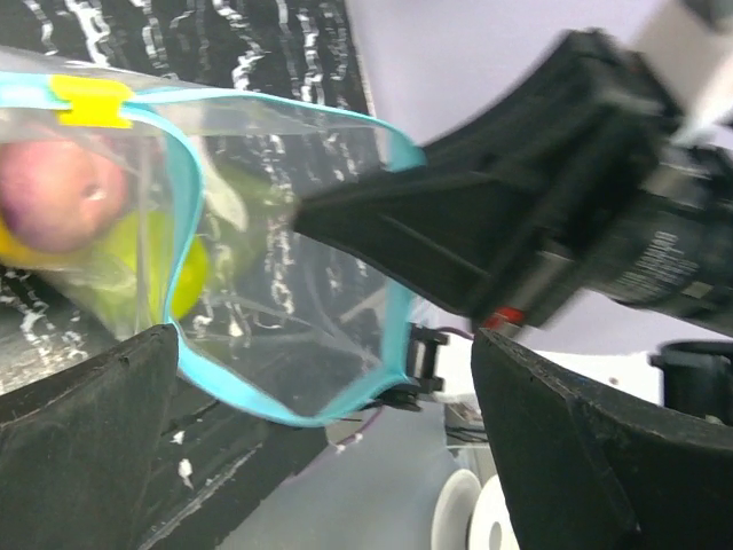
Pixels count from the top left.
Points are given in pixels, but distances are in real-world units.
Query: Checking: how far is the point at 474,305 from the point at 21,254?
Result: The Euclidean distance from the point at 474,305 to the point at 21,254 measures 243mm.
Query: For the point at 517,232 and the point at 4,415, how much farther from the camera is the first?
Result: The depth offset of the point at 517,232 relative to the point at 4,415 is 102mm.
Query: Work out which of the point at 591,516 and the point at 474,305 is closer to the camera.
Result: Of the two, the point at 591,516 and the point at 474,305, the one nearest the camera is the point at 591,516.
